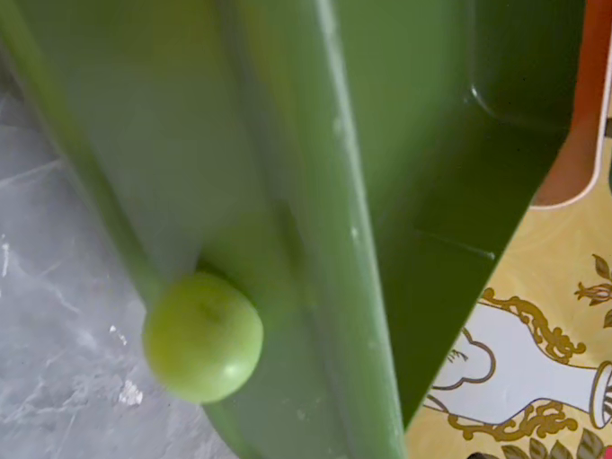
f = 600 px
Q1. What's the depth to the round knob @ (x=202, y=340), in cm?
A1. 11.1

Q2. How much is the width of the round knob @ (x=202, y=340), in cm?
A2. 2.3

